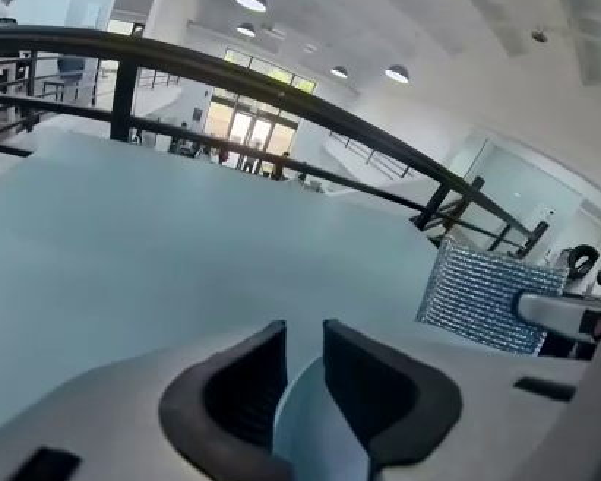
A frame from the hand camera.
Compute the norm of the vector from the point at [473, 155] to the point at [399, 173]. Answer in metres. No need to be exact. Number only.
1.8
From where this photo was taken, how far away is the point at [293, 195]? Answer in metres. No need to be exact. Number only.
0.6
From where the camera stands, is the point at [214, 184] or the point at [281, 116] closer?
point at [214, 184]
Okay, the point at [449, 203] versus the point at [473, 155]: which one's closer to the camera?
point at [449, 203]
